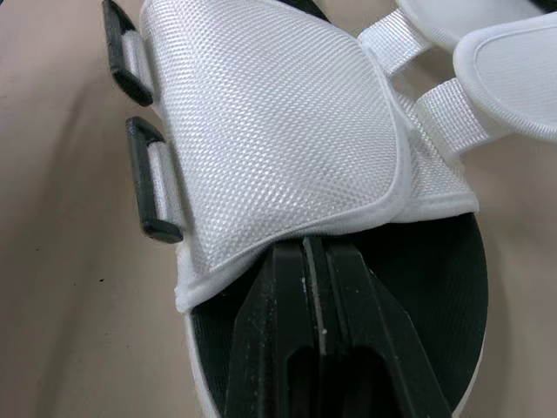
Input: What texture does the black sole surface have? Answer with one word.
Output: Ribbed
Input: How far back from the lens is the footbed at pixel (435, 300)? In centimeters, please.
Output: 10.4
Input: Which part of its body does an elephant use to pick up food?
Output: An elephant uses its trunk to pick up food.
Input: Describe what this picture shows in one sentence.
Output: A dark gripper reaches toward a white mesh sandal-like shoe with straps and dark buckles, lying on a plain beige surface.
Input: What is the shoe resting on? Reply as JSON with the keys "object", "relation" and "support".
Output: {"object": "shoe", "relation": "on", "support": "beige surface"}
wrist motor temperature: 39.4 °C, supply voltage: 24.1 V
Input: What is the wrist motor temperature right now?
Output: The wrist motor temperature is 39.4 °C.
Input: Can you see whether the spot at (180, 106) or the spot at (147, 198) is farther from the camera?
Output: spot at (180, 106)
